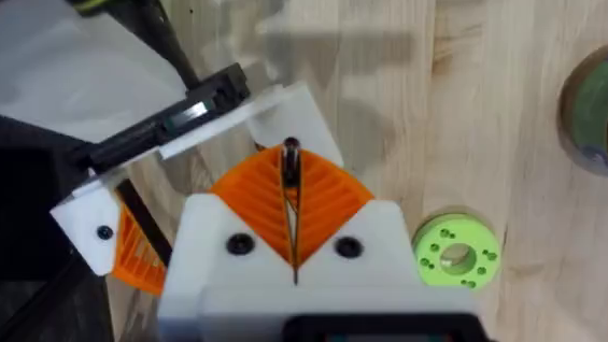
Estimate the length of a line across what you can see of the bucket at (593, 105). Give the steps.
True span ≈ 12.1 cm
Edge pixels: (590, 54), (590, 170)
Span in pixels = 170 − 54 = 116 px
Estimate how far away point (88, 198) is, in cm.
23.5
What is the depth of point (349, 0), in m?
0.38
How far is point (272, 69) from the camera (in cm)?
39.3
